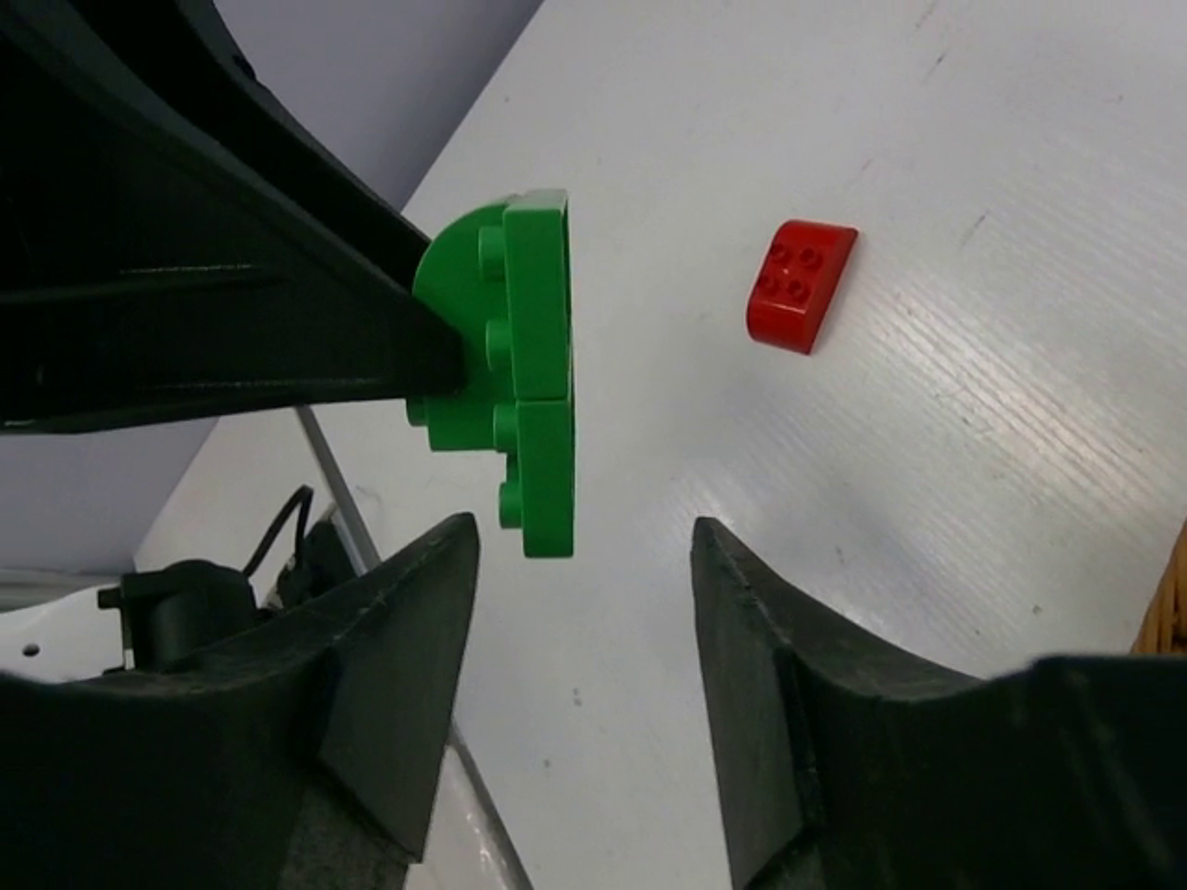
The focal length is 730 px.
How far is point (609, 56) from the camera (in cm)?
46.6
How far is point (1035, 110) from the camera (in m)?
0.303
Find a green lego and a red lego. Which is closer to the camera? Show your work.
Green lego: pixel (492, 273), depth ≈ 12.6 cm
Red lego: pixel (792, 292), depth ≈ 33.5 cm
Comparison: 12.6 < 33.5
Closer to the camera: green lego
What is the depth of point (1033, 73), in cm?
30.6
